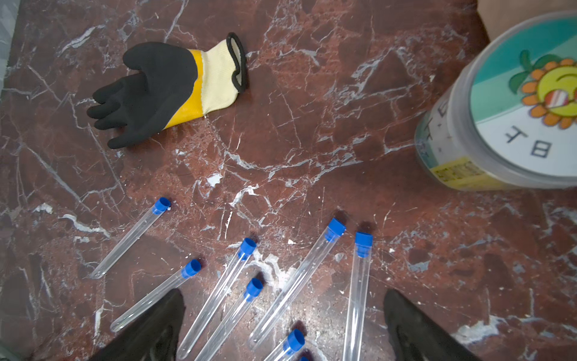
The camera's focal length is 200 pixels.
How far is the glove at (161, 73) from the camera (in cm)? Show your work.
Real size ~ 11.0 cm
Edge pixels: (149, 42), (182, 122)
Size in pixels = sqrt((182 - 149)**2 + (122 - 42)**2) = 87 px
Depth = focal length * real size / size in pixels = 200 * 11.0 / 87 = 25.3 cm
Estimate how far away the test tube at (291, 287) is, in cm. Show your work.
Real size ~ 16.6 cm
Edge pixels: (248, 346), (340, 223)
Size in pixels = sqrt((340 - 248)**2 + (346 - 223)**2) = 154 px
Depth = focal length * real size / size in pixels = 200 * 16.6 / 154 = 21.6 cm
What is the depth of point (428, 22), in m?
0.197
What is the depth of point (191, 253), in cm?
25.7
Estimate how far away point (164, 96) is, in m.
0.262
